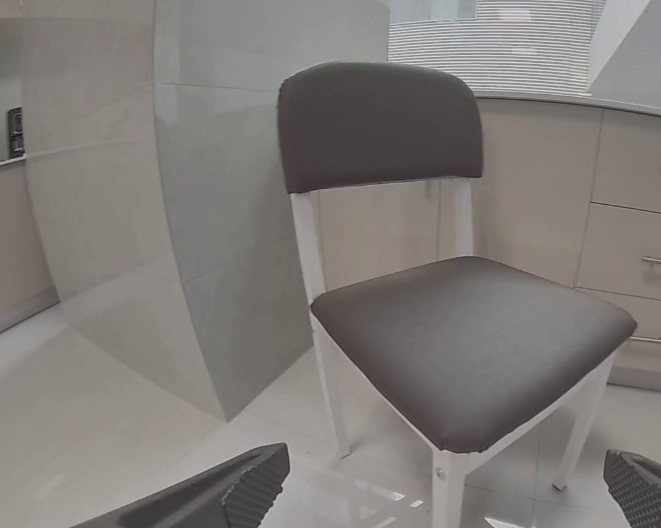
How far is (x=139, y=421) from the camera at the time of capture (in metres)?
0.93

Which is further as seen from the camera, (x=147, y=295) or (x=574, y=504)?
(x=147, y=295)

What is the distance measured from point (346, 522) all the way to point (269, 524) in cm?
15.9

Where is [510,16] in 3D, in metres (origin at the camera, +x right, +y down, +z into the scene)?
(0.614, -0.981, 1.014)

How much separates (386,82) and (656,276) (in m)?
0.76

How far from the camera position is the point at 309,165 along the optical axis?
499 mm

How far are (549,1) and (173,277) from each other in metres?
1.52

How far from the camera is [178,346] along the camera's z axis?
33.98 inches

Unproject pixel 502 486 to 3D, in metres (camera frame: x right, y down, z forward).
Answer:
(0.337, 0.481, 0.568)

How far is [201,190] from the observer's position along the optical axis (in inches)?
29.61

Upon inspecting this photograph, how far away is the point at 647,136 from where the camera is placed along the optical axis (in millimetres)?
504

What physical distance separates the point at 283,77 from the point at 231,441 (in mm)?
948

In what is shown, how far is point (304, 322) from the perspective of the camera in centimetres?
116.1

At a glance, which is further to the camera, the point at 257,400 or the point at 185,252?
the point at 257,400

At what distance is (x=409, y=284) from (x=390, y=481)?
17.92 inches

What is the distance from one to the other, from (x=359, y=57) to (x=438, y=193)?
2.204 feet

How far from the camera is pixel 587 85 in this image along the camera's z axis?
3.073ft

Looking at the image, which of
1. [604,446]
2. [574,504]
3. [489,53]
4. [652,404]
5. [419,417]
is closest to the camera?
[419,417]

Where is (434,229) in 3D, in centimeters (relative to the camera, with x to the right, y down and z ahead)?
(27.3, -9.4, 87.6)

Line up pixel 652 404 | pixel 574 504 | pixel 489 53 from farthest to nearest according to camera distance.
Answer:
1. pixel 489 53
2. pixel 652 404
3. pixel 574 504

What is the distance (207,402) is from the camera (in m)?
0.90

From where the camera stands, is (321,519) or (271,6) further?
(271,6)

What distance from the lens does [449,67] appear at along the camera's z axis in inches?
48.27
